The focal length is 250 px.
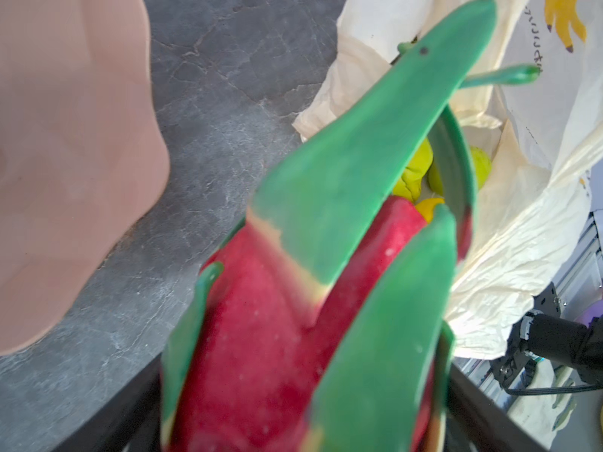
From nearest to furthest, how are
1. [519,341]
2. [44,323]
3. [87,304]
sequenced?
1. [44,323]
2. [87,304]
3. [519,341]

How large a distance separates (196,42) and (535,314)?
0.572 metres

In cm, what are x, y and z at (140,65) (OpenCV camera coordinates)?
(-10.0, -9.3, 15.3)

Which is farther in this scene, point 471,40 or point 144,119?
point 144,119

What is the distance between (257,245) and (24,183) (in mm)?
211

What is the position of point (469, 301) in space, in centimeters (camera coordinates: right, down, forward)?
(10.3, 4.4, 16.1)

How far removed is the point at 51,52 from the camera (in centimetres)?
17.4

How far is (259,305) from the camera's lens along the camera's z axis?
0.197ft

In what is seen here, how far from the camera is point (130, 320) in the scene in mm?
196

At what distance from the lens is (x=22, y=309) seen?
0.427ft

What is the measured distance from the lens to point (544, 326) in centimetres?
39.7

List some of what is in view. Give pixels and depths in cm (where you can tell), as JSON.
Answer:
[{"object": "dish", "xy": [45, 196], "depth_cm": 17.4}, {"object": "dragon fruit", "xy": [271, 332]}]

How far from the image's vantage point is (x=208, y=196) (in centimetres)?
22.0

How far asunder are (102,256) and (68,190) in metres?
0.074

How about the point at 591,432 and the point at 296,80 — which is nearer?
the point at 296,80

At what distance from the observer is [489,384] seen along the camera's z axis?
1.287 feet

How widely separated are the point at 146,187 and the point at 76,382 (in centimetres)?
15.1

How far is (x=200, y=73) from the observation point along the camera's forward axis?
217 mm
